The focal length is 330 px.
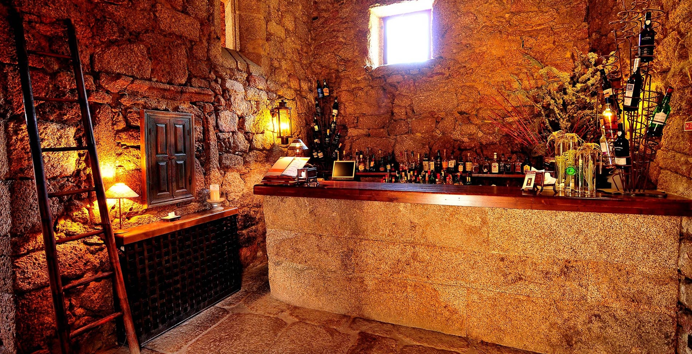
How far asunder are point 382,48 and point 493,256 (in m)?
3.67

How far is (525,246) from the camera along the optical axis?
2.15 metres

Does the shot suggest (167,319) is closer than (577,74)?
Yes

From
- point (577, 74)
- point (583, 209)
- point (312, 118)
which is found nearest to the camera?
point (583, 209)

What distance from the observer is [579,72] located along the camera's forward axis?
3.54 metres

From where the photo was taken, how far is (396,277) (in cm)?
253

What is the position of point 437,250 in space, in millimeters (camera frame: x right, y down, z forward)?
(654, 527, 2387)

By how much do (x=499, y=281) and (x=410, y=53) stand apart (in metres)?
3.47

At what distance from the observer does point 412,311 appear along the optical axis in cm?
250

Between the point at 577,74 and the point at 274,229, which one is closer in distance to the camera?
the point at 274,229

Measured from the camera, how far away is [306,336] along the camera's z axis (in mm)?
2432

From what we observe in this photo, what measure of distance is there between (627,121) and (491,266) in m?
1.64

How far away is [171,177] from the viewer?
9.46 feet

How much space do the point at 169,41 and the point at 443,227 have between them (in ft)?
9.09

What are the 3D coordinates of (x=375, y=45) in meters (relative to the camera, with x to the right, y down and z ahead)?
(0.43, -1.93, 4.89)

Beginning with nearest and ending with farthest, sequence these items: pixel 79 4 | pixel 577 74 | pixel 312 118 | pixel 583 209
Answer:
pixel 583 209, pixel 79 4, pixel 577 74, pixel 312 118

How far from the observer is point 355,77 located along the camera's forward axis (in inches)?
191

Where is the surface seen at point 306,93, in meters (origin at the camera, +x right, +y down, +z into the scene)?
(-0.57, -1.23, 4.91)

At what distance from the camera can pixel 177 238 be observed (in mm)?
2709

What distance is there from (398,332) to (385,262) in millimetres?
504

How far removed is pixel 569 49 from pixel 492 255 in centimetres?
299

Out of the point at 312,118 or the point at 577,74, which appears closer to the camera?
the point at 577,74

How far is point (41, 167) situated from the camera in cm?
189
